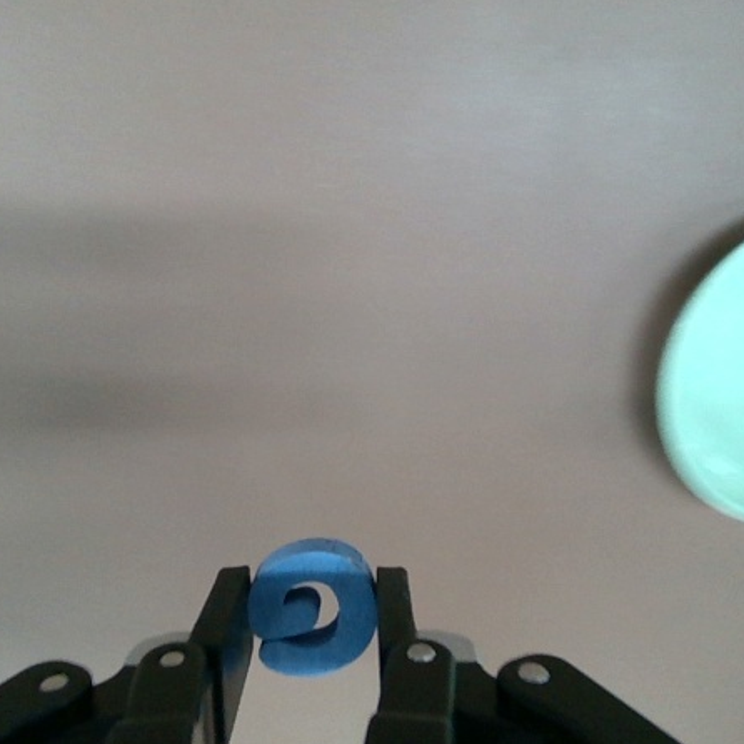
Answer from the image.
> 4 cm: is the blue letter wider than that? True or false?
false
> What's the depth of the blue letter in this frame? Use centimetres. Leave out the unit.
14.7
